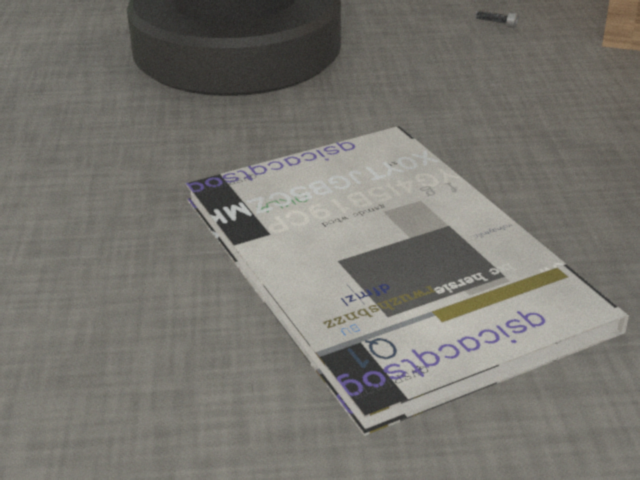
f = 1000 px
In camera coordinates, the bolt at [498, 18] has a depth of 639 millimeters.
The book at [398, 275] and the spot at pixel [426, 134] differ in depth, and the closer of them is the book at [398, 275].
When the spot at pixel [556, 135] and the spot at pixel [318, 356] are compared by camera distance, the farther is the spot at pixel [556, 135].
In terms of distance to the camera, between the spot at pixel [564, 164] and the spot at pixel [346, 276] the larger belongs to the spot at pixel [564, 164].
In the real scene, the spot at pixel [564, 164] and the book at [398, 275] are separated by 137 millimeters, point to point.
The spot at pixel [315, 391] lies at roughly 371 millimeters from the camera.
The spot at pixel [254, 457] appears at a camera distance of 345 millimeters.
